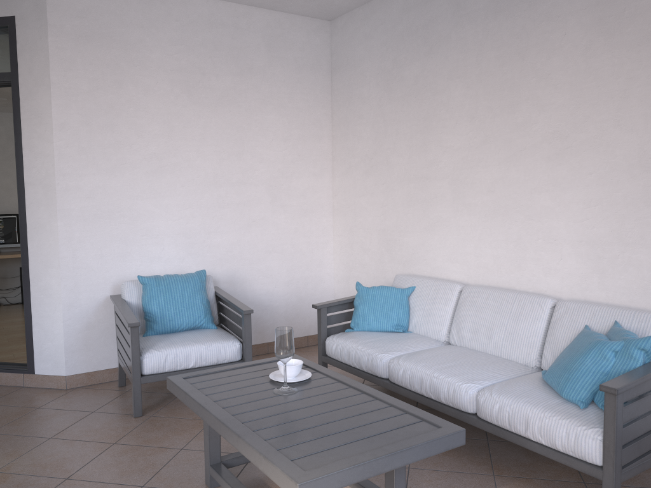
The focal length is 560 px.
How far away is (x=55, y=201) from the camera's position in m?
3.89

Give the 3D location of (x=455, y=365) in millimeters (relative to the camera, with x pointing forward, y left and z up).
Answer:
(3045, -702, -657)

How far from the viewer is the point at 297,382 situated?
8.61 feet

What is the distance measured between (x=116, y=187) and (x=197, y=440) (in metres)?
1.97

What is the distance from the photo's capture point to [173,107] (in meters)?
4.30

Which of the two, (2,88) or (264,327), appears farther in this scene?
(2,88)

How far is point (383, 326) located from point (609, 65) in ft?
6.69

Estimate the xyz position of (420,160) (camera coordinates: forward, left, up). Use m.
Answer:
(4.14, -0.70, 0.61)

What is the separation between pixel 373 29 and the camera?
178 inches

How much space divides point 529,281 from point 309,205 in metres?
2.19

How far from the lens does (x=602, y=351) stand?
2.45m

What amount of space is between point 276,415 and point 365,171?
9.27 ft

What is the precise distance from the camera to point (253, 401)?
7.82 ft

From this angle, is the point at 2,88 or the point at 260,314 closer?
the point at 260,314

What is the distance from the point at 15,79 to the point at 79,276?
142cm

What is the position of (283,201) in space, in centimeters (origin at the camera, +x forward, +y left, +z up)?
(486, 36, 37)

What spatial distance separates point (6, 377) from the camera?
13.4 ft

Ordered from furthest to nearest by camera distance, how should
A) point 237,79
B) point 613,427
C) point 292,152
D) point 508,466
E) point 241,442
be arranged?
1. point 292,152
2. point 237,79
3. point 508,466
4. point 613,427
5. point 241,442

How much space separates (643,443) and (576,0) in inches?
89.1

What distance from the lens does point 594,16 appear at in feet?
9.75

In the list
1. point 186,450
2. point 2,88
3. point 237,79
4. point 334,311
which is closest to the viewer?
point 186,450

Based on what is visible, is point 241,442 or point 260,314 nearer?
point 241,442

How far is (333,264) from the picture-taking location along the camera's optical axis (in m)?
5.18
